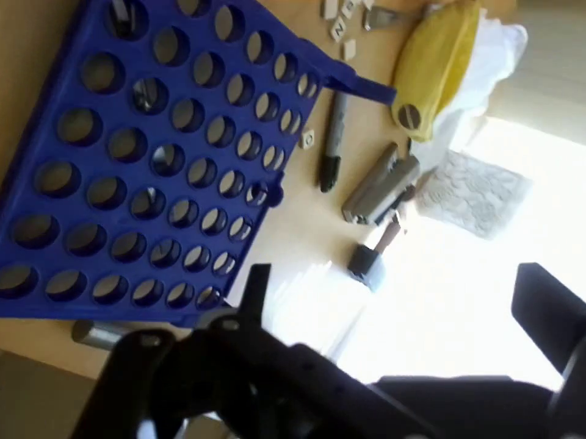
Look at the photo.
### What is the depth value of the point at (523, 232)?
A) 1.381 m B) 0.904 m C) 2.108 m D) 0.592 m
B

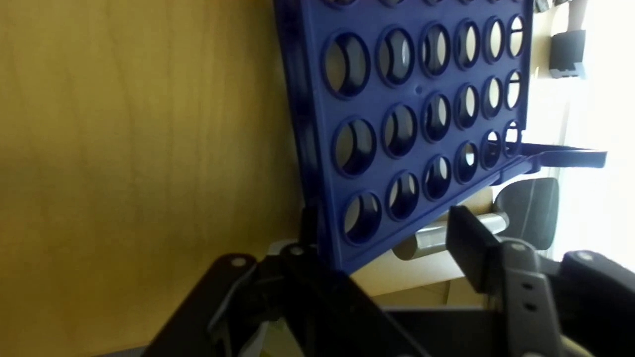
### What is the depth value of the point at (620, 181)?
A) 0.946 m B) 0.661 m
B

